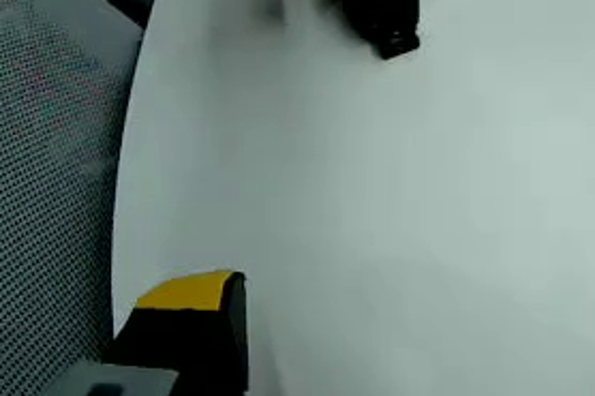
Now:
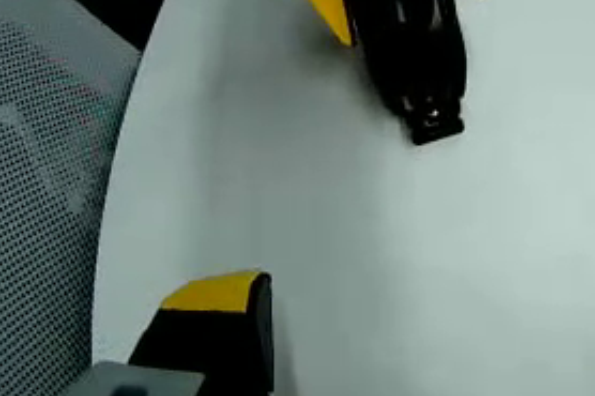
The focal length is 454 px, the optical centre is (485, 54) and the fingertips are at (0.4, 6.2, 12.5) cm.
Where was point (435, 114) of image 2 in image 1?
[397, 33]
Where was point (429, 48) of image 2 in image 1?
out of view
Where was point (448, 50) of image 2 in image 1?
out of view
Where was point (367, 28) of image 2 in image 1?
out of view
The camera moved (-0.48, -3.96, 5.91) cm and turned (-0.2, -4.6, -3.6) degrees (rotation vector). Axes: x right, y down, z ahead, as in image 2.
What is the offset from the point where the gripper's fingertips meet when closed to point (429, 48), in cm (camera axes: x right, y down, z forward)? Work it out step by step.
In image 1: out of view, so can't triangulate
Depth ≈ 19.3 cm
Right of the camera = (x - centre x) * depth / focal length = (429 - 485) * 19.3 / 454 = -2.4 cm
Down from the camera = (y - centre y) * depth / focal length = (48 - 54) * 19.3 / 454 = -0.3 cm
Offset = (right, down, depth) - fingertips = (-2.4, -0.3, 19.3) - (0.4, 6.2, 12.5) = (-2.8, -6.5, 6.8) cm
Between the fingers? no
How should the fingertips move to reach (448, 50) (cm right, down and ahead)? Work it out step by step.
In image 1: out of view, so can't triangulate
Depth ≈ 19.6 cm
Right of the camera = (x - centre x) * depth / focal length = (448 - 485) * 19.6 / 454 = -1.6 cm
Down from the camera = (y - centre y) * depth / focal length = (50 - 54) * 19.6 / 454 = -0.2 cm
Offset = (right, down, depth) - fingertips = (-1.6, -0.2, 19.6) - (0.4, 6.2, 12.5) = (-2.0, -6.4, 7.1) cm
Between the fingers? no
